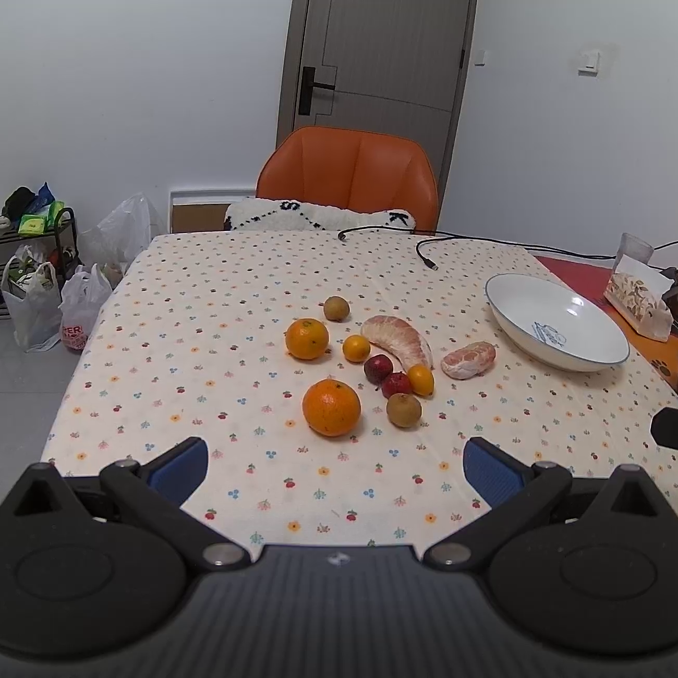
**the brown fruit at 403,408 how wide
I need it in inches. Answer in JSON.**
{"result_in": 1.1}

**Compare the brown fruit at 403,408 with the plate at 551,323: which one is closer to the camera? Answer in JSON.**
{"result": "brown fruit"}

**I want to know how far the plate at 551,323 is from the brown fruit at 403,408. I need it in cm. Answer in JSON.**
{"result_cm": 30.9}

